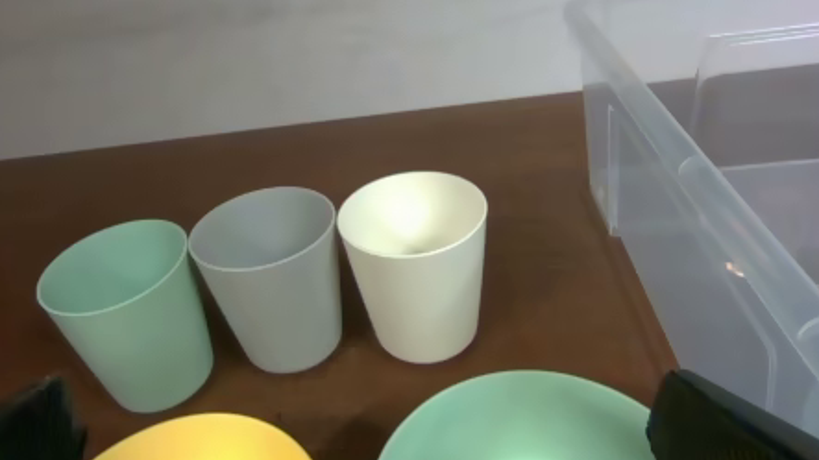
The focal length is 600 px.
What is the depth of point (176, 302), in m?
0.295
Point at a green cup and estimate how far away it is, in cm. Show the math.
Location: (158, 346)
Edges: (103, 231), (144, 410)
Size in pixels = sqrt((144 - 103)**2 + (410 - 231)**2) = 184 px
Real size ~ 9.9 cm
Depth = focal length * real size / size in pixels = 600 * 9.9 / 184 = 32.3 cm
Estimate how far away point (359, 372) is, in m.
0.330
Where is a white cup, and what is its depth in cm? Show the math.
Location: (413, 217)
Edges: (413, 172), (413, 361)
Size in pixels = 361 - 172 = 189 px
Real size ~ 10.2 cm
Depth = focal length * real size / size in pixels = 600 * 10.2 / 189 = 32.4 cm
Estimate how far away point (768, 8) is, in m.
0.380
